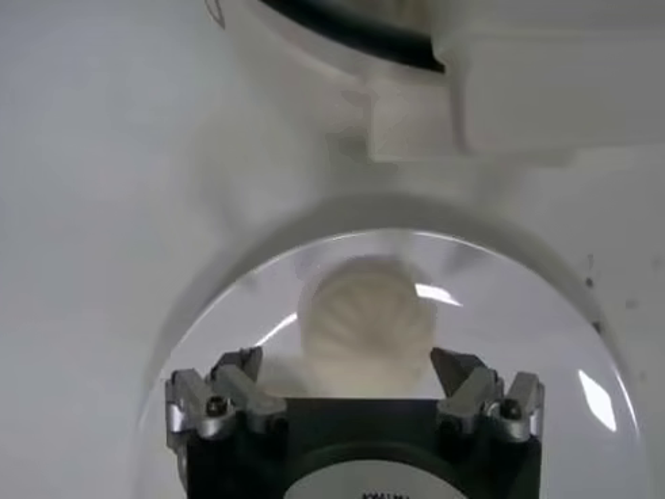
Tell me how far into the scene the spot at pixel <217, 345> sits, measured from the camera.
Roughly 0.27 meters
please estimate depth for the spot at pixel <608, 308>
Roughly 0.30 meters
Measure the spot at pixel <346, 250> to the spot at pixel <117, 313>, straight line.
Roughly 0.16 meters
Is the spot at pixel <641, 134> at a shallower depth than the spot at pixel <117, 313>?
Yes
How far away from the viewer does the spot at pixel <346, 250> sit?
Roughly 0.27 meters
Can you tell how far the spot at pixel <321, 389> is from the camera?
Roughly 0.28 meters
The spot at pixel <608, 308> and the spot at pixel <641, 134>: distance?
Roughly 0.23 meters
